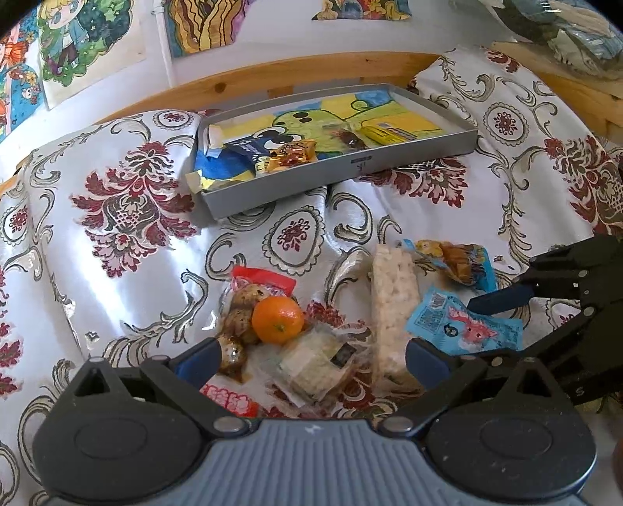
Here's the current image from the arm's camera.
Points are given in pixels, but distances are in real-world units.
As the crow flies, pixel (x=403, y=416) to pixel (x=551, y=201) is 34.1 centimetres.
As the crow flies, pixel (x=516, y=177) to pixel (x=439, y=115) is 15.2 centimetres.
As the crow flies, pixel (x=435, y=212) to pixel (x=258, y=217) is 19.4 centimetres.
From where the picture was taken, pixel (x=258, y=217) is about 31.6 centimetres away.
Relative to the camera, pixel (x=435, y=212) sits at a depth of 28.6 centimetres.
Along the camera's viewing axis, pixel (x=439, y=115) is 36.8 centimetres out.
